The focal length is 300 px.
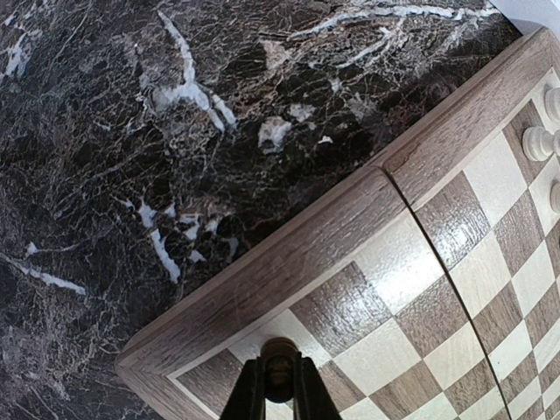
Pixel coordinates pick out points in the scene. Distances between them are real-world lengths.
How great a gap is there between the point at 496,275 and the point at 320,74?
119 millimetres

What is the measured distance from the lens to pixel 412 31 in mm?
118

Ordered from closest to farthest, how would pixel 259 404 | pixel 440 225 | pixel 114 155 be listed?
pixel 259 404, pixel 440 225, pixel 114 155

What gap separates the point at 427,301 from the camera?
10.7cm

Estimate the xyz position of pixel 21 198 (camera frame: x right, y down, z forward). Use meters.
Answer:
(-0.138, -0.007, 0.125)

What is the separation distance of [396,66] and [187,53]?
9.6cm

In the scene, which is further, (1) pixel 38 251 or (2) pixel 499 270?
(1) pixel 38 251

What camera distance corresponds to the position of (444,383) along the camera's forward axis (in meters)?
0.114

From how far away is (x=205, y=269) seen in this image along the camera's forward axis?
131mm

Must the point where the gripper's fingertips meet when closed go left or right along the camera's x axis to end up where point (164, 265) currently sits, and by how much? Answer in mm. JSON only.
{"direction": "left", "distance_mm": 52}

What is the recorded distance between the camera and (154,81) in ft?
0.392

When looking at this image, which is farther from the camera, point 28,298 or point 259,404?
point 28,298

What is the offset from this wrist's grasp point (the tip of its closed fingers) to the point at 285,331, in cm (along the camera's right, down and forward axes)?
(0.3, -0.9, 1.5)

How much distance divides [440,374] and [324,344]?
65 mm

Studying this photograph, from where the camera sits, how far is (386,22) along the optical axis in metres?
0.117

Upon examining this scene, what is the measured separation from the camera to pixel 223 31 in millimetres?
117

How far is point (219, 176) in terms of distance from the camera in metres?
0.126

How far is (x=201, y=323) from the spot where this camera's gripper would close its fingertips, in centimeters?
3.5

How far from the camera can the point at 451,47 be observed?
0.389ft

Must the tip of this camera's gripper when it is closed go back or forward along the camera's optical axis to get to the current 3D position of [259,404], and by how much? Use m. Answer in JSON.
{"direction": "back", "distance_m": 0.028}

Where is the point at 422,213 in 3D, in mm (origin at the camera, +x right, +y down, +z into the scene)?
(56, 1, 102)

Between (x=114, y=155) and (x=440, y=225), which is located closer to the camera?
(x=440, y=225)

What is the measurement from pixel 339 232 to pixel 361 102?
60 mm

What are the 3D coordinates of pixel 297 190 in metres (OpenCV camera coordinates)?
(0.011, -0.009, 0.127)

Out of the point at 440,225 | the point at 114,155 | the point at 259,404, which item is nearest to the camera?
the point at 259,404

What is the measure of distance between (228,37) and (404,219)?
106 mm

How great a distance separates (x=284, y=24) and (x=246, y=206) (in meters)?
0.084
